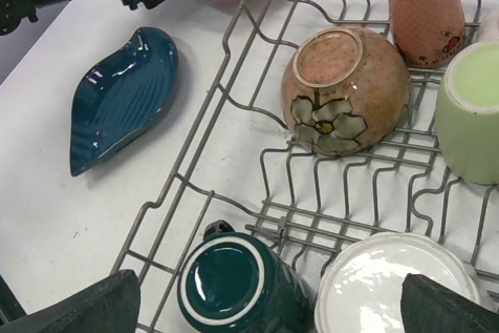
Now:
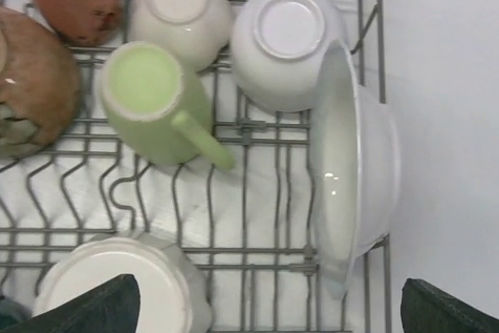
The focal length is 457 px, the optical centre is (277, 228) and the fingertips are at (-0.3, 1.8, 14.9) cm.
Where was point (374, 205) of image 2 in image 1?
out of view
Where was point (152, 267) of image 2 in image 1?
[446, 271]
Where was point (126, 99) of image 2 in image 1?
[467, 92]
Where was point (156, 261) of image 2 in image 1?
[452, 266]
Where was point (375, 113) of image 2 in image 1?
out of view
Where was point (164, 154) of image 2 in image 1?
[480, 168]
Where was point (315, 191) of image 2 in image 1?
out of view
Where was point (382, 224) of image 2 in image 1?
out of view
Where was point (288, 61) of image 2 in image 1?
out of view
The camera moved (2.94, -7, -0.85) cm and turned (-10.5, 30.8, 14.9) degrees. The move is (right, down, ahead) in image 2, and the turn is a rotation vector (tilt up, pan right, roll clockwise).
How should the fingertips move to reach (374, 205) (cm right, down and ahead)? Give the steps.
In image 1: out of view, so can't triangulate
Depth ≈ 27.3 cm
Right of the camera = (x - centre x) × depth / focal length = (374 - 277) × 27.3 / 457 = 5.8 cm
Down from the camera = (y - centre y) × depth / focal length = (205 - 228) × 27.3 / 457 = -1.4 cm
From the fingertips = (right, down, depth) - fingertips = (5.8, -1.4, 27.3) - (-0.3, 1.8, 14.9) = (6.1, -3.2, 12.4) cm
Is that point where the fingertips would close? no
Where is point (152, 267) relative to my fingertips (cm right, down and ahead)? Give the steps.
In image 1: (446, 271)
Lens distortion: small
Corrected for the turn = (446, 271) rotated by (10.5, -30.8, -14.9) degrees = (189, 175)
Parallax in y = 175 - 267 = -92 px
Pixels from centre = 175 - 228 = -53 px
Depth = (focal length × move down - pixels from centre × move ahead) / parallax = (457 × (-7) - (-53) × (-0.85)) / (-92) = (-3199 - 45.05) / (-92) = -3244.05 / (-92) = 35.3 cm
Right of the camera = (x - centre x) × depth / focal length = (152 - 277) × 35.3 / 457 = -9.7 cm
Down from the camera = (y - centre y) × depth / focal length = (267 - 228) × 35.3 / 457 = 3.0 cm
From the fingertips = (right, down, depth) - fingertips = (-9.7, 3.0, 35.3) - (-0.3, 1.8, 14.9) = (-9.4, 1.2, 20.4) cm
Is that point where the fingertips would close? no
